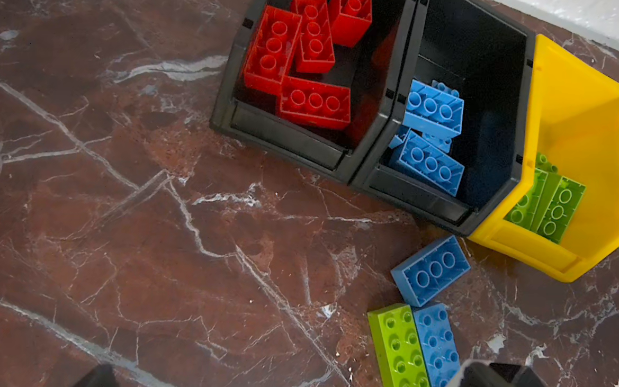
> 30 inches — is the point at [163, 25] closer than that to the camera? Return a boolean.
true
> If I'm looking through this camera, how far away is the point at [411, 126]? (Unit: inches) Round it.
13
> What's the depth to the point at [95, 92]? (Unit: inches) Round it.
11
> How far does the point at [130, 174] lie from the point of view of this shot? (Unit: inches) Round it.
11
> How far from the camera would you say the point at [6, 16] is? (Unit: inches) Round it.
10
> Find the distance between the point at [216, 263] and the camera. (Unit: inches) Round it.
11
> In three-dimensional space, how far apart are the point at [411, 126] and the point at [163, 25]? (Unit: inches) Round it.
9
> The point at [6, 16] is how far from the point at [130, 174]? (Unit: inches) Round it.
6
